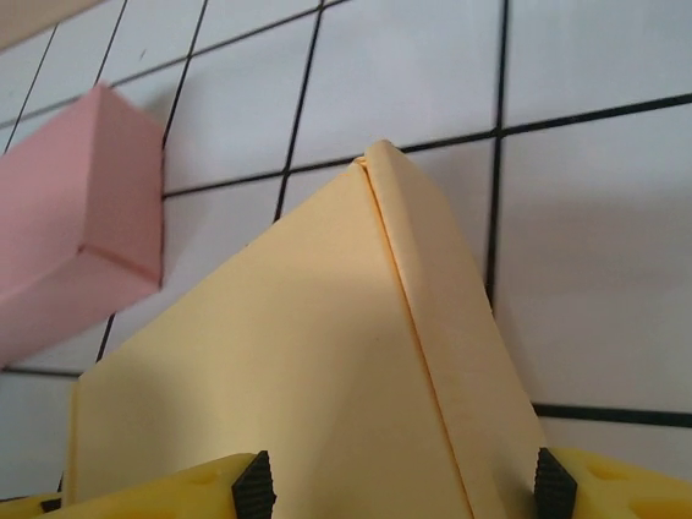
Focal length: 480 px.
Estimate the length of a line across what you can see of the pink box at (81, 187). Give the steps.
Physical size ≈ 12.0 cm
Edges: (81, 98), (81, 329)
Apparent size = 329 - 98 = 231 px
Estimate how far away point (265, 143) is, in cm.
23.8
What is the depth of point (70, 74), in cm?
37.2
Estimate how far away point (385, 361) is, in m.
0.103
